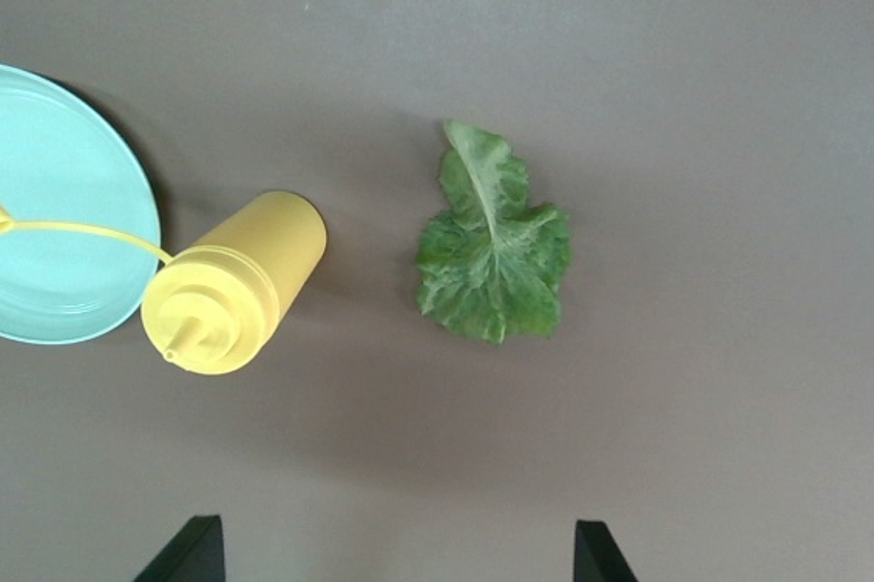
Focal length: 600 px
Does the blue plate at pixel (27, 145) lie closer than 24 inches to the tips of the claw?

Yep.

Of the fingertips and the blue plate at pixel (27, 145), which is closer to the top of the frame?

The blue plate at pixel (27, 145).

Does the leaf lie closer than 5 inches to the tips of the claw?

Nope.

